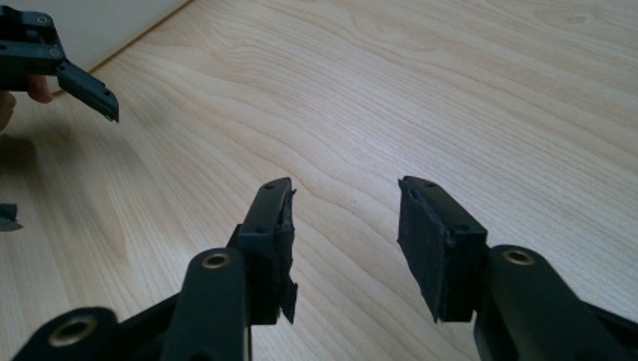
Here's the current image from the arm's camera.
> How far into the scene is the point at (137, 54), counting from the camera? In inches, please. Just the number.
12.1
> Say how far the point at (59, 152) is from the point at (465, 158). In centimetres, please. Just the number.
30.3
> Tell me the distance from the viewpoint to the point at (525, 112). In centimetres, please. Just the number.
17.9
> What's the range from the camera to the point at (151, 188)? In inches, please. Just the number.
8.6
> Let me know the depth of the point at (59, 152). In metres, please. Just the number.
0.264
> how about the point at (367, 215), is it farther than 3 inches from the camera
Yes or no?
yes
